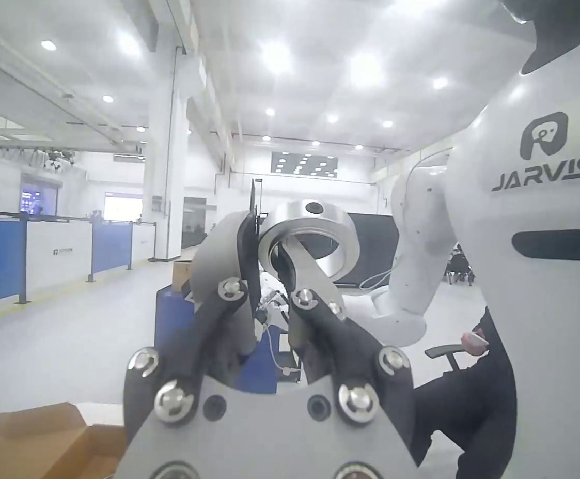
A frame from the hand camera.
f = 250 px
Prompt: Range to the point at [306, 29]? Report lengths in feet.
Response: 15 feet

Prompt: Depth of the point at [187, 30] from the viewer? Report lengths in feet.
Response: 15 feet

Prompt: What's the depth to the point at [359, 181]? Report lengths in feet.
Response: 27 feet

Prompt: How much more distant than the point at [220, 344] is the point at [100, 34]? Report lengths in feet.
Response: 13 feet

